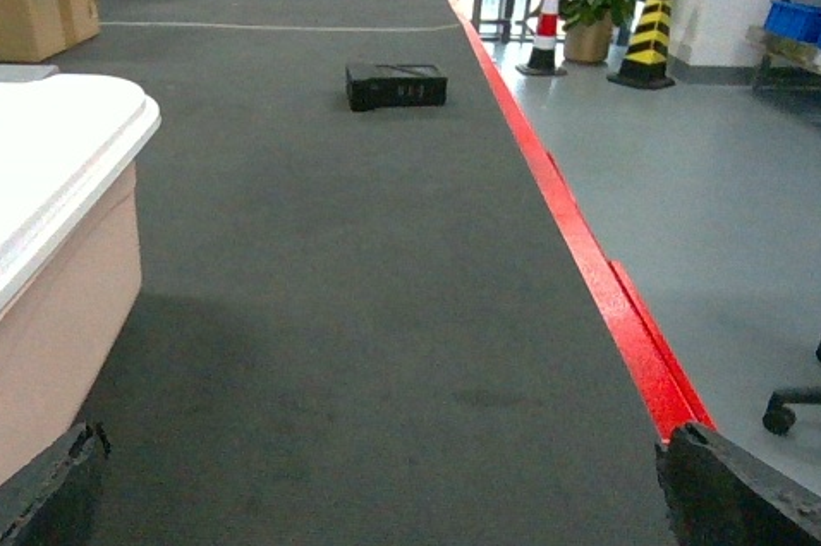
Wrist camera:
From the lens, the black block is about 0.96 m away.
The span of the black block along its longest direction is 0.15 m.
